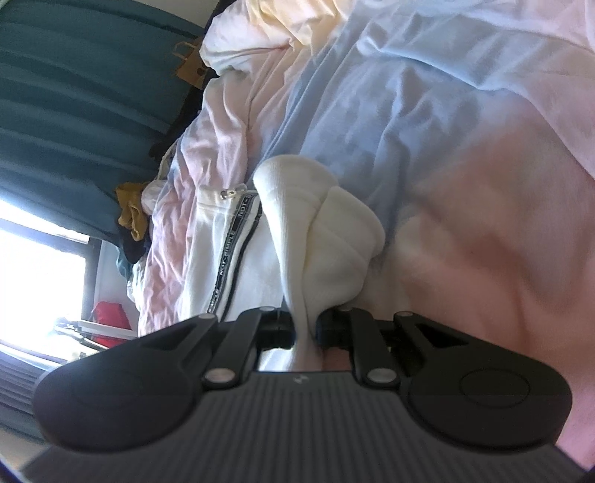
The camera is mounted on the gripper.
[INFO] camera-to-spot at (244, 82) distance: 0.37 m
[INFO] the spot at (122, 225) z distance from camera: 1.07 m
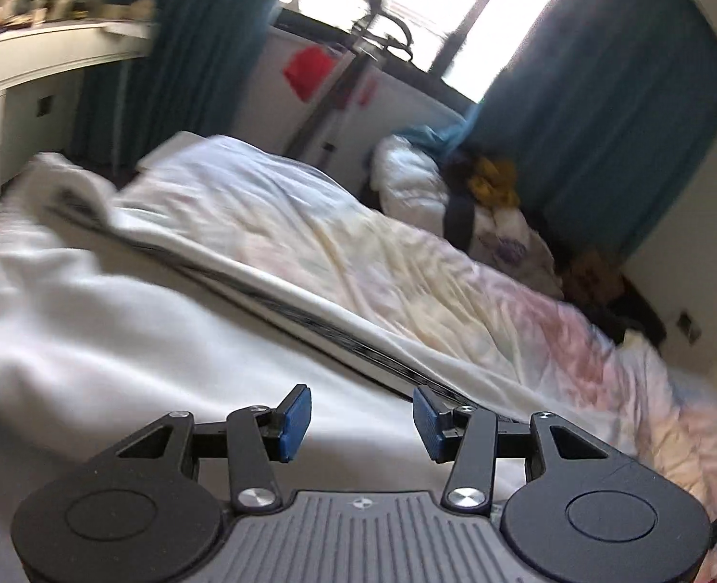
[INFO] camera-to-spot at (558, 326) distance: 0.67 m
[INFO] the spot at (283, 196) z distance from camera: 0.50 m
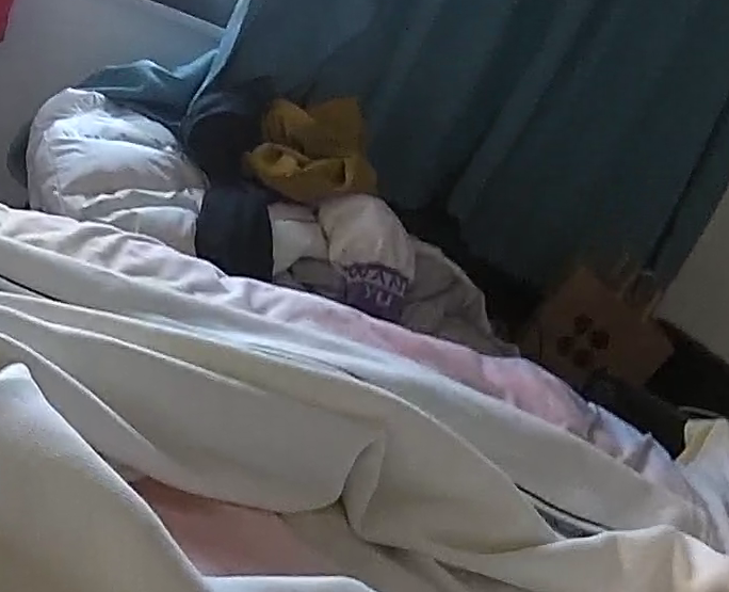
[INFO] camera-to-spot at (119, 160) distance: 1.14 m
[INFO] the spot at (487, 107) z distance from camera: 1.80 m
